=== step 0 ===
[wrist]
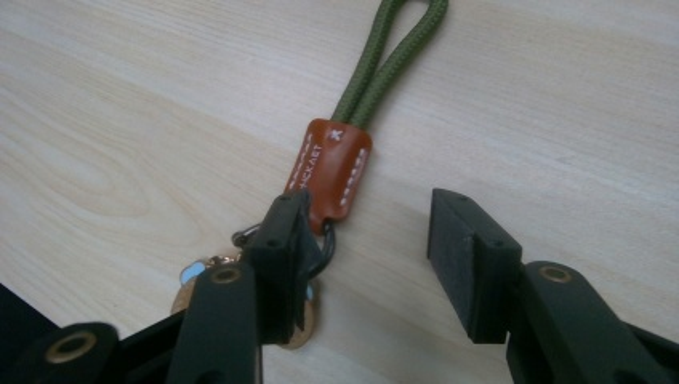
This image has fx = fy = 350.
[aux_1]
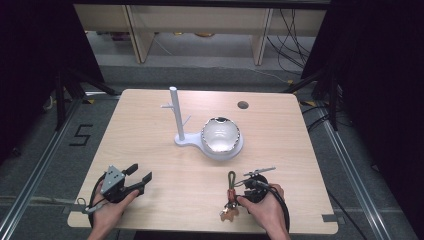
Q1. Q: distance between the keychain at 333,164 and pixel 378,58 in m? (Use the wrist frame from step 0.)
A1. Around 0.045 m

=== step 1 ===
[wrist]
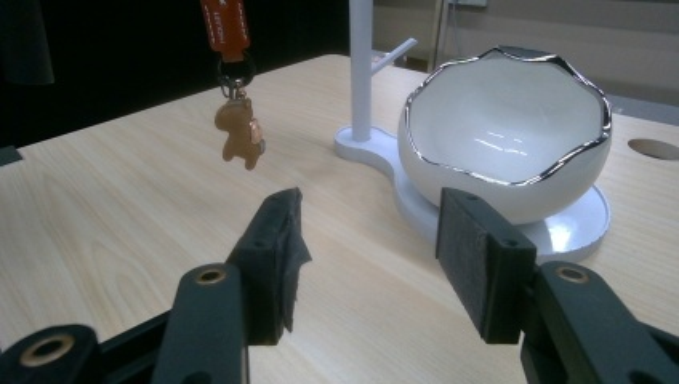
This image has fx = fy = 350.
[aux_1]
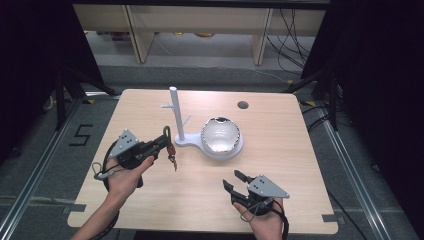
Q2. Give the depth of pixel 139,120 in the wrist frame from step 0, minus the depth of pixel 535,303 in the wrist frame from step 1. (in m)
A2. 0.088 m

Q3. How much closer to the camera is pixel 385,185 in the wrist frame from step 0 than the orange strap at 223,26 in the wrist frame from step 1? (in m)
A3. 0.089 m

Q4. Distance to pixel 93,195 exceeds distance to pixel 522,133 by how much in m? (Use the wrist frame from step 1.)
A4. Around 0.043 m

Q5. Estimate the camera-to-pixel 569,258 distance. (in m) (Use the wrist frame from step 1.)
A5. Around 0.236 m

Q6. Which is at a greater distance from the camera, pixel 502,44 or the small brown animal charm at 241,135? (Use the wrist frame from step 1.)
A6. Pixel 502,44

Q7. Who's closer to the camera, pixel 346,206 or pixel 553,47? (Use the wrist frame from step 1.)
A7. Pixel 346,206

